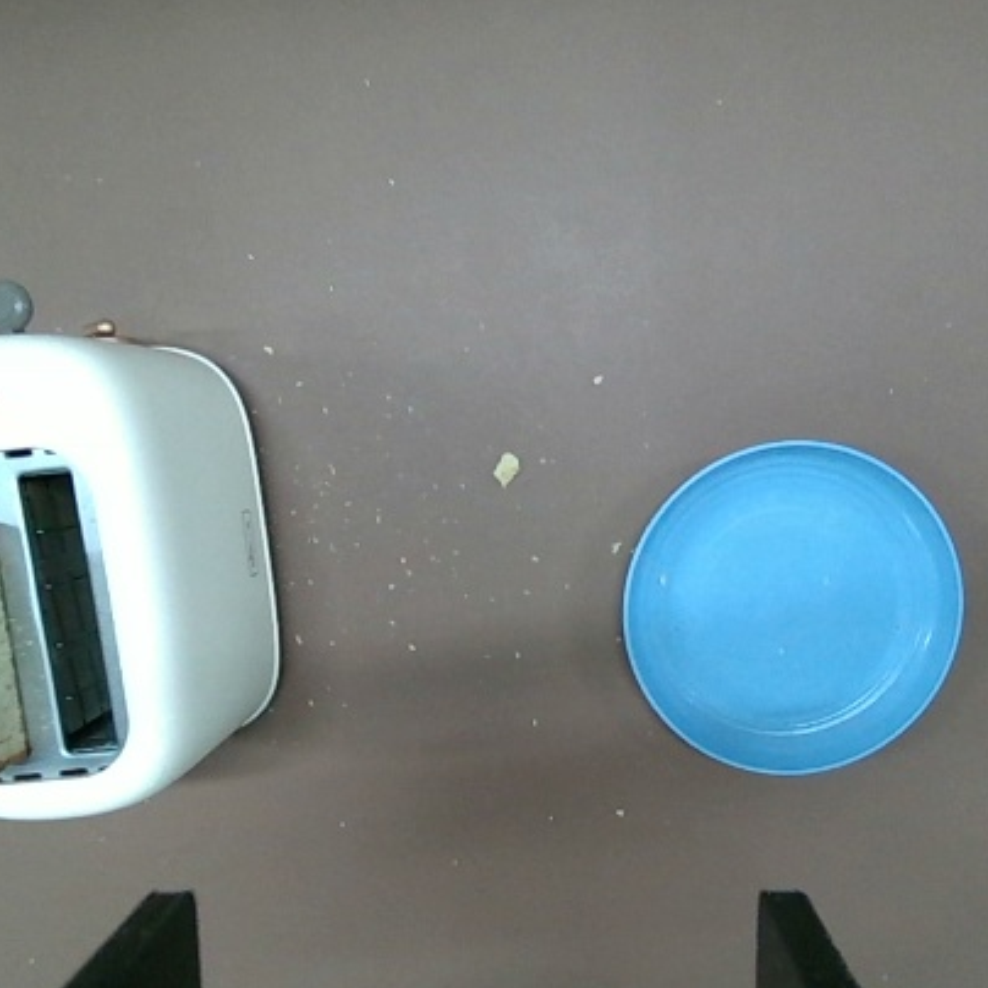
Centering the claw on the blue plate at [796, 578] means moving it 16 cm to the right and 1 cm up.
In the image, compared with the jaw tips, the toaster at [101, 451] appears higher.
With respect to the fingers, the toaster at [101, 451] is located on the left.
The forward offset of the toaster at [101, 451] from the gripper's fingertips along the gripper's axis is 26 cm.
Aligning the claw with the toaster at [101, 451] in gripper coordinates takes 18 cm to the left and 8 cm up.
